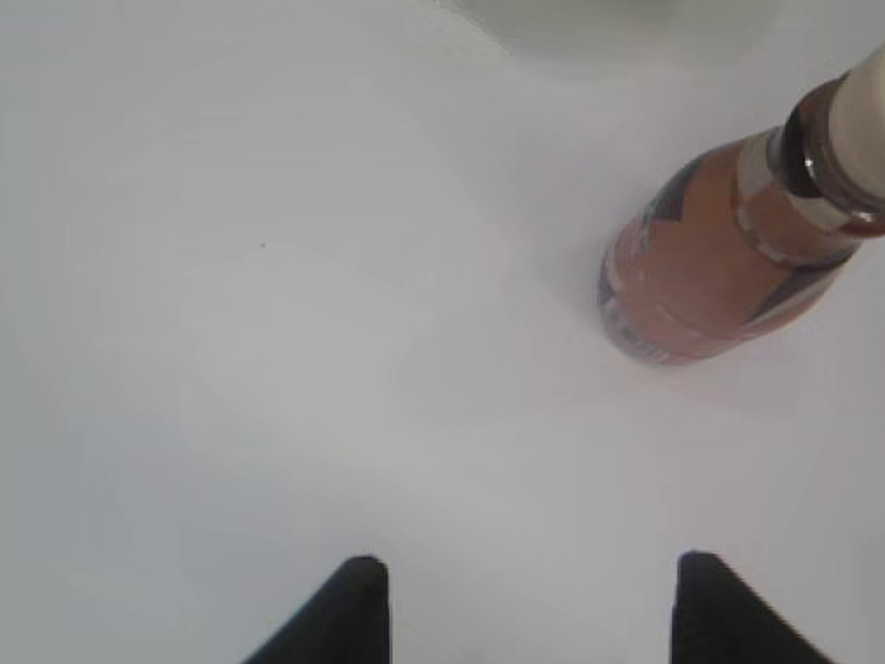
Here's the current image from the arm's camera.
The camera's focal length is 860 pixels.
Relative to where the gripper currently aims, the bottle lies 5.6 cm right and 3.3 cm up.
